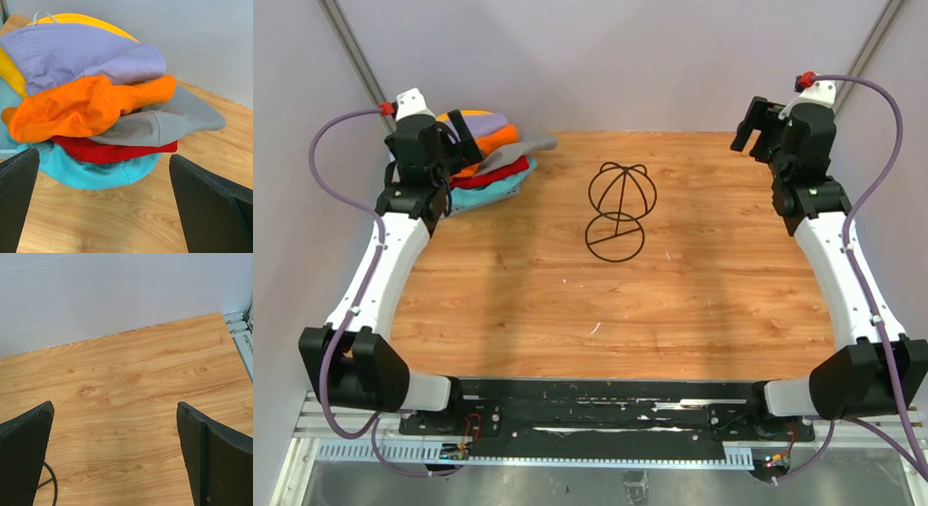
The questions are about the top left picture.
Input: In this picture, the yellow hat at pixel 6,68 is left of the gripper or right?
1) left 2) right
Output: 1)
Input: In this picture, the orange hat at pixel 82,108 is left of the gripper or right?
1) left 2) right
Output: 1)
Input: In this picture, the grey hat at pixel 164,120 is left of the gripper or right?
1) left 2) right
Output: 2)
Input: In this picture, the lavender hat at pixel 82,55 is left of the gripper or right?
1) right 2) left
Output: 2)
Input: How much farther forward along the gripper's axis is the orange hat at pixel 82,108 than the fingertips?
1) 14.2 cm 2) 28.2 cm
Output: 1)
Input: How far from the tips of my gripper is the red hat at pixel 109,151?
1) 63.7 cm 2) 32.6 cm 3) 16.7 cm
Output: 3)
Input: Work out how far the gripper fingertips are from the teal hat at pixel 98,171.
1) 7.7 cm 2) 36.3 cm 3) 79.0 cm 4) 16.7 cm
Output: 4)
